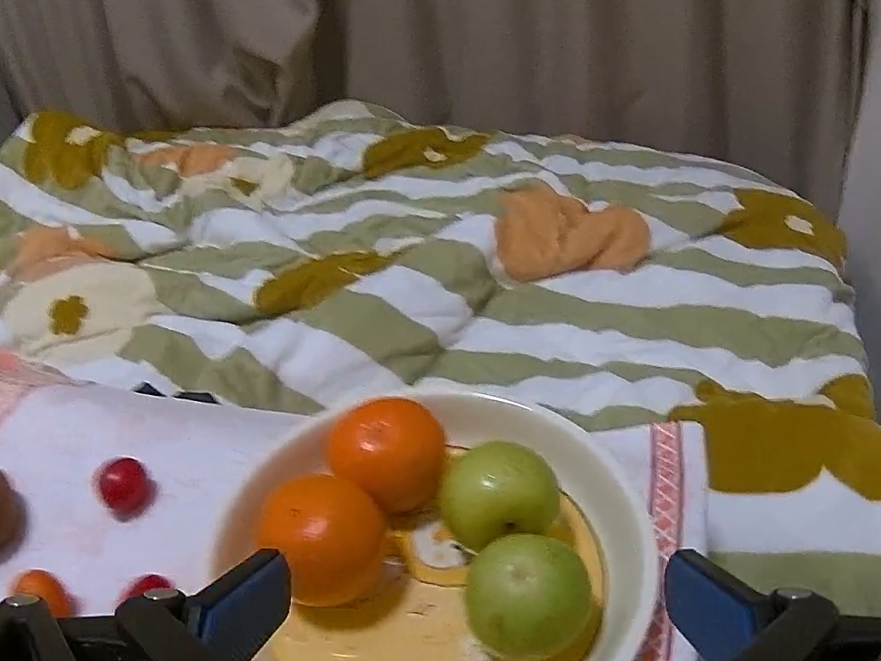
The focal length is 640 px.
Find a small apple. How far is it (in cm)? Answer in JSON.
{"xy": [499, 487], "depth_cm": 26.8}
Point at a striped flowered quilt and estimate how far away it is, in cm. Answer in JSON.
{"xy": [176, 209], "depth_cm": 96.6}
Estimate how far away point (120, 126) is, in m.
1.36
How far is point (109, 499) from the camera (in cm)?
31.3
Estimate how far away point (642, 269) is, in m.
0.81
